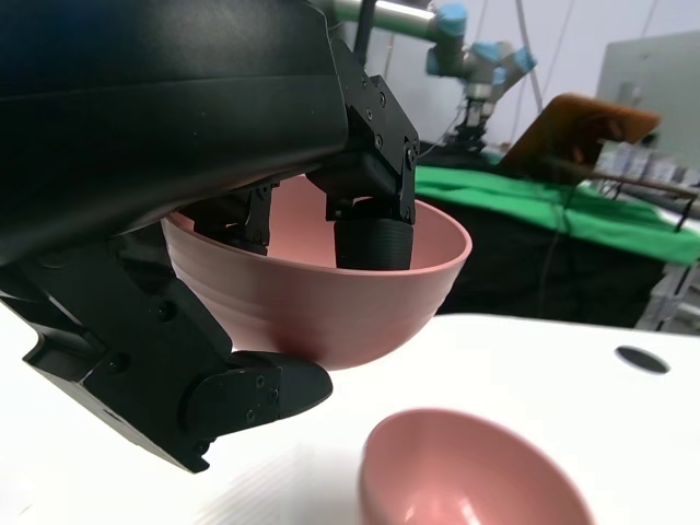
From the look of it, the spot at (140, 393) is 81 mm from the camera.
The spot at (392, 378) lies at a distance from the spot at (366, 20) of about 609 mm.
Along the camera's viewing axis, the spot at (459, 298) is 904 mm out.
In the comparison between the spot at (392, 378) and the spot at (366, 20), the closer to the camera is the spot at (392, 378).
